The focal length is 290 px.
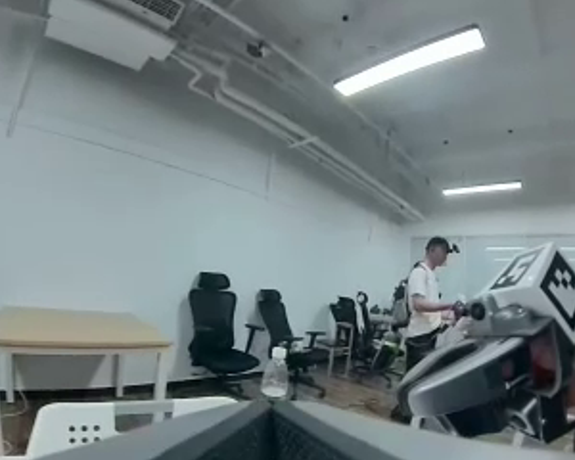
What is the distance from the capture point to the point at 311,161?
4.143 m

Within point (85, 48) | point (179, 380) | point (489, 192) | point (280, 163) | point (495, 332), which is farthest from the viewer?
point (489, 192)

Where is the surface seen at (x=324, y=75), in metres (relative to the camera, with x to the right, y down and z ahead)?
(0.472, -1.898, 3.394)

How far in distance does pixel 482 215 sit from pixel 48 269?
21.299 feet

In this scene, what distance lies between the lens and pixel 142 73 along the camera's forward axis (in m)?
2.470

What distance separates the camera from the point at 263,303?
10.387 feet

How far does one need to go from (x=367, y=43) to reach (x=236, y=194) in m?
2.154

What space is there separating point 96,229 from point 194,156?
1207 mm

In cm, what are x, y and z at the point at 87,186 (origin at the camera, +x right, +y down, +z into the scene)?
(-164.2, -39.4, 208.2)

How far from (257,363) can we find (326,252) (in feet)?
7.225

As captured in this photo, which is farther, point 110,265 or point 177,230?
point 177,230

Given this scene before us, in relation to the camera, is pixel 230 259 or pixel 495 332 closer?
pixel 495 332

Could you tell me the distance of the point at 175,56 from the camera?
2153 millimetres

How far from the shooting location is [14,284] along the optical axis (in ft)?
5.272

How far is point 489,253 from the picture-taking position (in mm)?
4786

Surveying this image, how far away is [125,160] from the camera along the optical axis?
2.328 meters

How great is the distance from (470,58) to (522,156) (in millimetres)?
2722

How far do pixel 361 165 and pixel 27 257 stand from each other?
441.7 centimetres

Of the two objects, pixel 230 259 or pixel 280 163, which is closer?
pixel 230 259

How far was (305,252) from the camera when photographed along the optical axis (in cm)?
391.0

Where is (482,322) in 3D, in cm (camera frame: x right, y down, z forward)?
(18.7, 8.4, 24.1)

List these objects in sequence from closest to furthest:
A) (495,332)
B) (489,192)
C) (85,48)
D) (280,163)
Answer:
(495,332) → (85,48) → (280,163) → (489,192)

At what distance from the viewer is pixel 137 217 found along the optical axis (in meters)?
2.370
